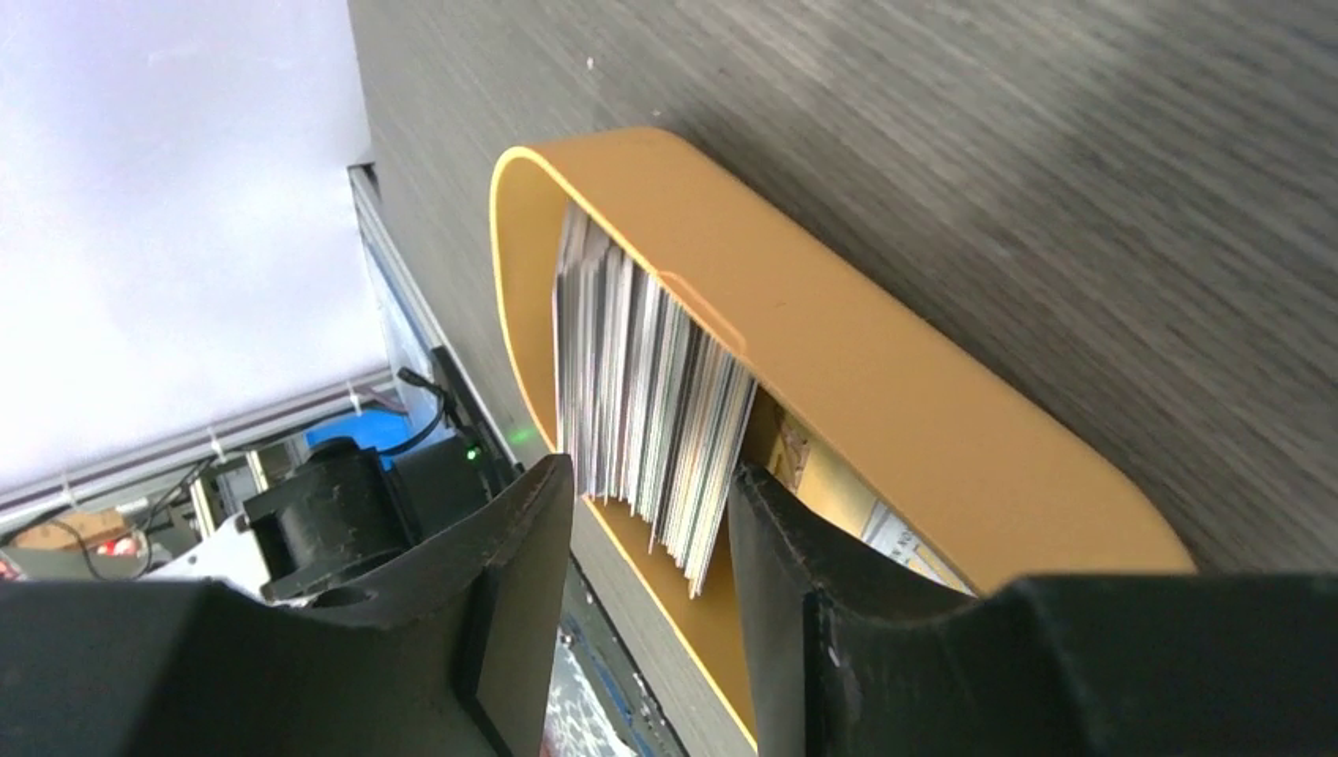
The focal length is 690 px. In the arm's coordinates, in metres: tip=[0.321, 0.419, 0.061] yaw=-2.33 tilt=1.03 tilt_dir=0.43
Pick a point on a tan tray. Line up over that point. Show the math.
Tan tray: pixel (1005, 492)
Where the gripper would land: (697, 449)
Gap right in the image ≈ 0.064 m
Gap up in the image ≈ 0.029 m, ignoring height (the point only appears below the landing spot because of the viewpoint)
Image right, in the arm's axes = (cos(yaw), sin(yaw)) = (cos(-2.33), sin(-2.33)) = (-0.688, -0.725)
Image up, in the arm's axes = (-sin(yaw), cos(yaw)) = (0.725, -0.688)
Move = gap right × image right + gap up × image up = 0.064 × (-0.688, -0.725) + 0.029 × (0.725, -0.688) = (-0.023, -0.066) m
Goal = tip + move = (0.321, 0.419) + (-0.023, -0.066) = (0.298, 0.353) m
Distance to move = √((-0.023)² + (-0.066)²) = 0.070 m
Lined up before the move (within 0.02 m)? 0.070 ≥ 0.02, so no
